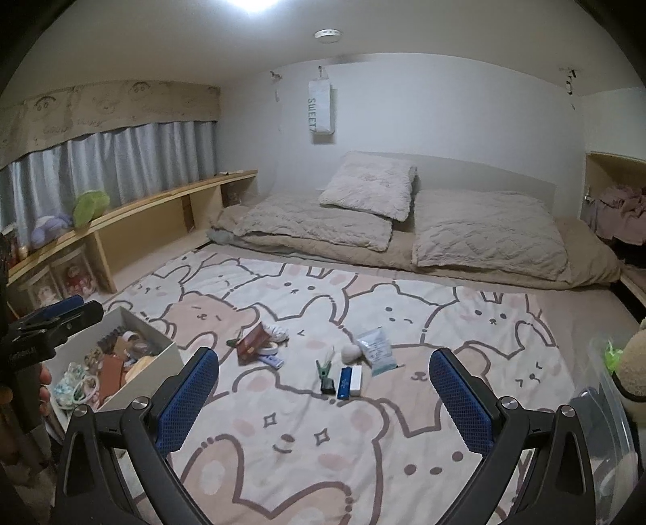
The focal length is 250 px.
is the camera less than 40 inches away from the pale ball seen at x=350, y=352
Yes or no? Yes
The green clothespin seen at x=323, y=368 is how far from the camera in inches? 19.3 inches
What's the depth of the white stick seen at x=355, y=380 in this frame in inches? 17.6 inches
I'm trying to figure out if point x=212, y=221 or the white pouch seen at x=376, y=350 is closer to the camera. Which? The white pouch seen at x=376, y=350
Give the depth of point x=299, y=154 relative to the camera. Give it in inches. 49.8 inches
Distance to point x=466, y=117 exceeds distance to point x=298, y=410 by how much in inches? 18.6 inches
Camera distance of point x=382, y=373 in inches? 18.9 inches
